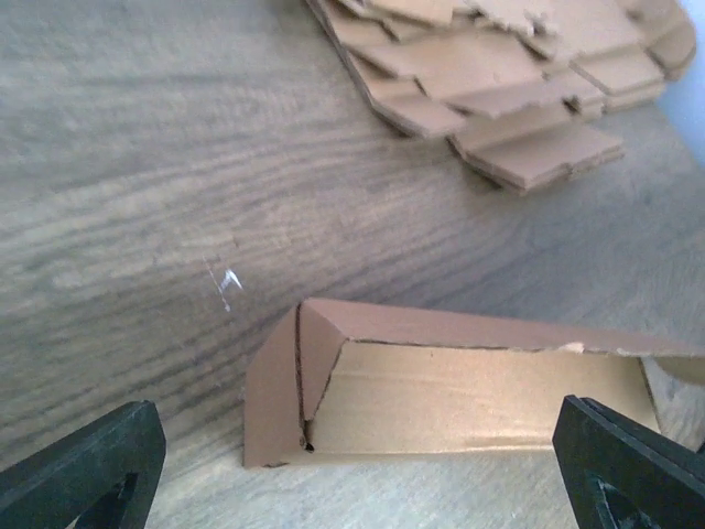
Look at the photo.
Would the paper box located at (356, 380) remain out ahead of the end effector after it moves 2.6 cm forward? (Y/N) Y.
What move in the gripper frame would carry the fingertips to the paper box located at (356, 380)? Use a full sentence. Using the gripper's own axes, the move from the fingertips to the paper box located at (356, 380) is 0.1 cm to the left, 2.6 cm down and 4.7 cm forward.
